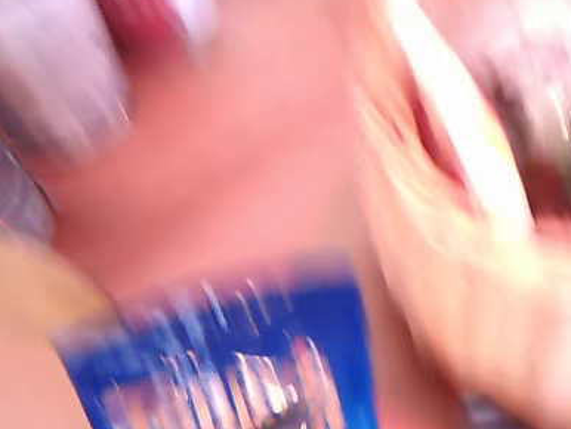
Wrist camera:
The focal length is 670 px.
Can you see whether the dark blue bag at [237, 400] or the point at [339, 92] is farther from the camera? the point at [339, 92]
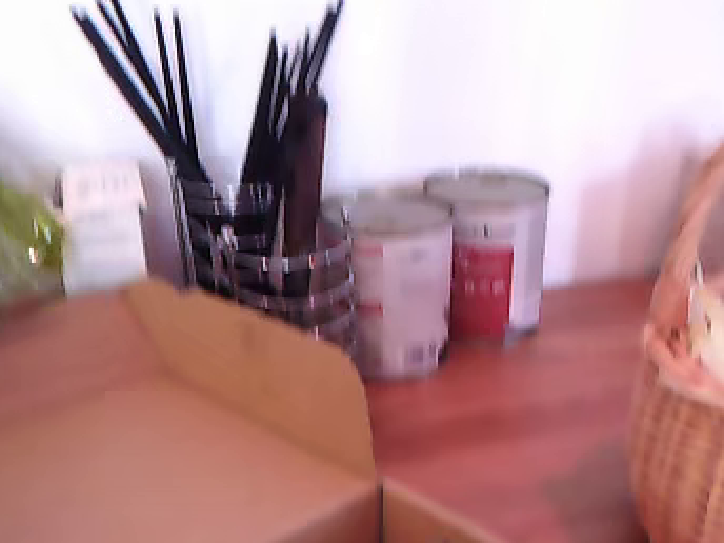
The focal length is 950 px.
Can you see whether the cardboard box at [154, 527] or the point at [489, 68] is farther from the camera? the point at [489, 68]
